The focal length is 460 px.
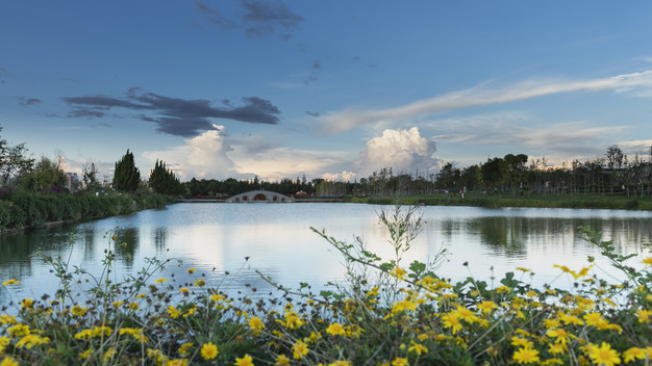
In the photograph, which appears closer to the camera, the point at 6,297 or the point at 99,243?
the point at 6,297

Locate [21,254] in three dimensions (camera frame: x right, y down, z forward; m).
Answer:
(-6.13, 1.44, 9.17)

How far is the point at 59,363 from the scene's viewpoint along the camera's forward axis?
2003 mm

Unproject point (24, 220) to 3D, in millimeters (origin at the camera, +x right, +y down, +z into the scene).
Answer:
(-9444, 1192, 14280)

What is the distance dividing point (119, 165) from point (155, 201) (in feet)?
31.5

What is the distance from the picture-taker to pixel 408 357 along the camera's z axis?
7.60 ft

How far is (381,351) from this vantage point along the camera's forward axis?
8.11 feet

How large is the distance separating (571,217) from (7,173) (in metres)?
35.6

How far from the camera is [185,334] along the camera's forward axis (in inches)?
118

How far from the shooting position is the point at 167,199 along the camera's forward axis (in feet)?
183

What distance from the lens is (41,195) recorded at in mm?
16927

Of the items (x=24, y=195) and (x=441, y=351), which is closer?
(x=441, y=351)

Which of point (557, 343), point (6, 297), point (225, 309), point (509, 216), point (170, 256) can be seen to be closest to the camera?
point (557, 343)

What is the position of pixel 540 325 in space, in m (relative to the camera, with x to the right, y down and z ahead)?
(1.23, 0.83, 2.64)

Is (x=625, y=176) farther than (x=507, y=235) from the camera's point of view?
Yes

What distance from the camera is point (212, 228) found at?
17.3 meters

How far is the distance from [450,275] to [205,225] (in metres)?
13.7

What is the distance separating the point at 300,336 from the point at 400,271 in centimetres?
83

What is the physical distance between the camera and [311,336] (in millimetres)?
2601

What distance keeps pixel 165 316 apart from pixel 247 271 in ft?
14.1

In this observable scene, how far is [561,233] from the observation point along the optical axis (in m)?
14.4

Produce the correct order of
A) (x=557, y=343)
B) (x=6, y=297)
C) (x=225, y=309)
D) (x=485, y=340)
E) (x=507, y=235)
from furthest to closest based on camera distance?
(x=507, y=235), (x=6, y=297), (x=225, y=309), (x=485, y=340), (x=557, y=343)

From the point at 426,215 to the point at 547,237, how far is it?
13025mm
